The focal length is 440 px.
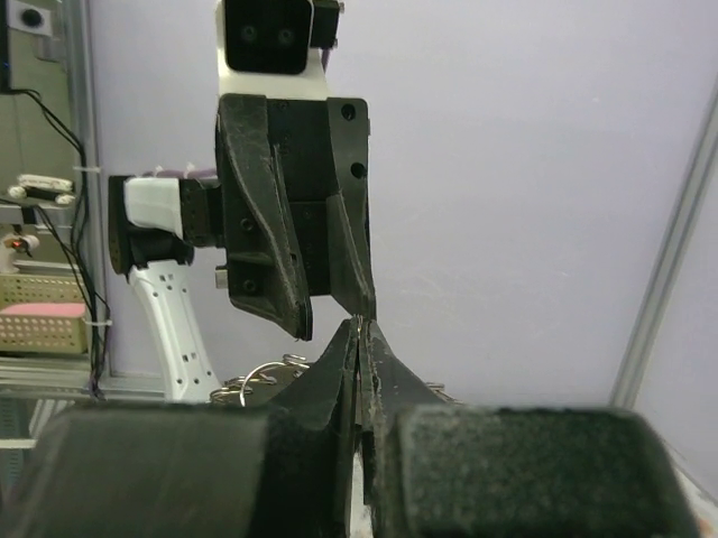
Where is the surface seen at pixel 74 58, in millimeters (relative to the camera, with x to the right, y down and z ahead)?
(-417, -312, 628)

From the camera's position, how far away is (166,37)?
25.43 inches

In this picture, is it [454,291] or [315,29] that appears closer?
[315,29]

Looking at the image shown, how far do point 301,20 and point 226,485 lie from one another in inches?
8.91

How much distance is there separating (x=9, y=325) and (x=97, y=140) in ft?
1.39

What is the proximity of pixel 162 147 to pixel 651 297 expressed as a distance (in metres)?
0.92

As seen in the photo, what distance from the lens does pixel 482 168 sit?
0.74m

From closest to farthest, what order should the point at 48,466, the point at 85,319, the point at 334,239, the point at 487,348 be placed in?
the point at 48,466 → the point at 334,239 → the point at 85,319 → the point at 487,348

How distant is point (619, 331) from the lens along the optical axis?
866mm

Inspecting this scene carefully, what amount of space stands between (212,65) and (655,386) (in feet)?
3.19

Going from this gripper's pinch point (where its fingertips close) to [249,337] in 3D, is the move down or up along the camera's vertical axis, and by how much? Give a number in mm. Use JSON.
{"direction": "down", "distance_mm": 99}

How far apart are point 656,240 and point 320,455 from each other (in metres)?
0.95

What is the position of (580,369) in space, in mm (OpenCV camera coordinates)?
(442, 194, 887)

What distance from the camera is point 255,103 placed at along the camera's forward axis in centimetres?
20.4

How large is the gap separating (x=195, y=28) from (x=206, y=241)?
0.47m

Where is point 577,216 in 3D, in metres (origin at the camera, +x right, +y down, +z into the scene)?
(0.385, -0.103, 0.784)

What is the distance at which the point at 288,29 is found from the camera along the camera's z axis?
21.1 centimetres

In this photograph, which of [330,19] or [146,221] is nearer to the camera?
[330,19]

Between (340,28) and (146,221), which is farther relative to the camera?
(340,28)

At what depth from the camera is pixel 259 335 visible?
809 mm

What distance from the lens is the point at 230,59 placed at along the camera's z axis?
213mm

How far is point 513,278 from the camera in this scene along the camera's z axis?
0.81 m

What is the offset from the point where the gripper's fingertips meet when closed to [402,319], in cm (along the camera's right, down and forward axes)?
(7.4, 6.7, 67.0)

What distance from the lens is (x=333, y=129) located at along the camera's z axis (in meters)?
0.21

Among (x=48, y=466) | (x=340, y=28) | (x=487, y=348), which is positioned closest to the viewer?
(x=48, y=466)

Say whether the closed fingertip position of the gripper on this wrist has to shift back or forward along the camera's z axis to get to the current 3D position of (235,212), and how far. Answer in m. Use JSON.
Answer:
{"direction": "forward", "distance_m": 0.057}

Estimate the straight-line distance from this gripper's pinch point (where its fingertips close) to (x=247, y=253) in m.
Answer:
0.08
